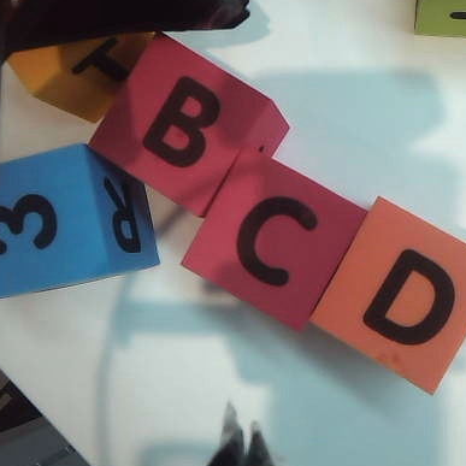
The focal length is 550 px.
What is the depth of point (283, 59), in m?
0.246
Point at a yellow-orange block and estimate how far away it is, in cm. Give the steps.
Pixel: (411, 288)
Endpoints: (369, 356), (442, 232)
Size in the image = sqrt((442 - 369)^2 + (356 - 232)^2) = 144 px
True size: about 5.0 cm
Distance = focal length * true size / size in the image = 550 * 5.0 / 144 = 19.1 cm
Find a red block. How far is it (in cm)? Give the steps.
Pixel: (177, 125)
Endpoints: (156, 188), (227, 72)
Size in the image = sqrt((227 - 156)^2 + (188 - 72)^2) = 136 px
True size: about 4.9 cm
Distance = focal length * true size / size in the image = 550 * 4.9 / 136 = 19.8 cm
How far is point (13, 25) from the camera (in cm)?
13.8
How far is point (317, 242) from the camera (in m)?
0.193
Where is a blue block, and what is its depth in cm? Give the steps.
Pixel: (57, 224)
Endpoints: (47, 151), (73, 284)
Size in the image = sqrt((73 - 47)^2 + (284 - 151)^2) = 136 px
True size: about 5.0 cm
Distance = focal length * true size / size in the image = 550 * 5.0 / 136 = 20.2 cm
